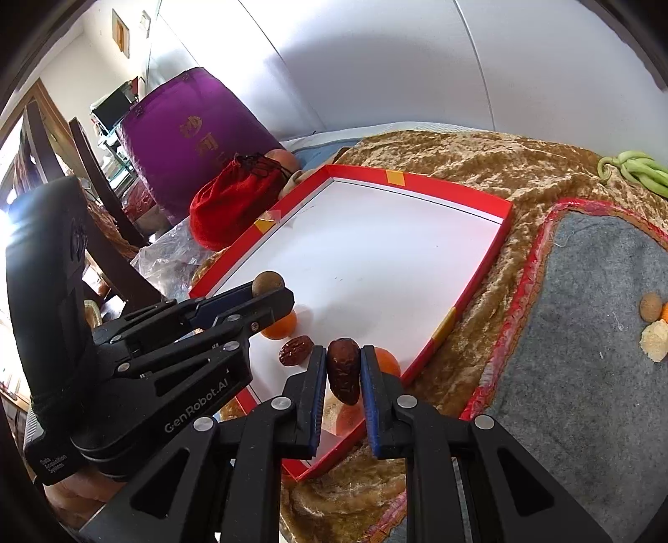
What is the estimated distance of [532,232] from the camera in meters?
0.172

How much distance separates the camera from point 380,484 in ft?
0.397

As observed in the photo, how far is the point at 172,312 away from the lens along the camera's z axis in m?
0.136

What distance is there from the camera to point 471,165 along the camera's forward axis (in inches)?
9.51

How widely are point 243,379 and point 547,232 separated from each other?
23.3cm

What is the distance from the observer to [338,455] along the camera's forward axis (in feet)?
0.446

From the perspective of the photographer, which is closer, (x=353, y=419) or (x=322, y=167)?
(x=353, y=419)

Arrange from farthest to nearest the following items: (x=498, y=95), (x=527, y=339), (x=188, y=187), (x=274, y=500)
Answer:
(x=188, y=187) → (x=498, y=95) → (x=527, y=339) → (x=274, y=500)

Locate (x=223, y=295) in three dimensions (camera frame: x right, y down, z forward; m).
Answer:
(-0.076, 0.006, 0.155)

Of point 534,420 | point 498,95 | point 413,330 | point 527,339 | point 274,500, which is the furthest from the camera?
point 498,95

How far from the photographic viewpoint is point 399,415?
7.4 centimetres

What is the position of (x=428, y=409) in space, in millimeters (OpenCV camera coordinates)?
(29, 40, 74)

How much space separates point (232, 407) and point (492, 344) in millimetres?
205

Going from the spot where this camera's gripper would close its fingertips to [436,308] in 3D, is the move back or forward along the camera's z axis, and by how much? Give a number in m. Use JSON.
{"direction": "forward", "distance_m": 0.052}

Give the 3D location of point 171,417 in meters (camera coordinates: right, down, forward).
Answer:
(-0.057, 0.044, 0.065)

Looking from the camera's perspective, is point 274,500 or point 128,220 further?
point 128,220

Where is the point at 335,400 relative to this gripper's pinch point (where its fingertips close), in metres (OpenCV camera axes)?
(-0.004, 0.035, 0.021)

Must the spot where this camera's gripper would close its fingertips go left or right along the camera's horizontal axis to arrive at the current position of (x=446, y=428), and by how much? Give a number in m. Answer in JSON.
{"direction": "right", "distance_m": 0.032}

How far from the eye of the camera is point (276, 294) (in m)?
0.151

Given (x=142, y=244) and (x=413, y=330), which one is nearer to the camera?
(x=413, y=330)

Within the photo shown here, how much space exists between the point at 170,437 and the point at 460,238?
23.9cm

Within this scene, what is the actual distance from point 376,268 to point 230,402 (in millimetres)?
174

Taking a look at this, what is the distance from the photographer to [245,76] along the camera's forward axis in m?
0.484

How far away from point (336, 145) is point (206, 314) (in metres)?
0.413

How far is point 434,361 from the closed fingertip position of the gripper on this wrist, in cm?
7.0

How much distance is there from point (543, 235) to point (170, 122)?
54.5cm

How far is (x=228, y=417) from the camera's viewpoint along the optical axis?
180mm
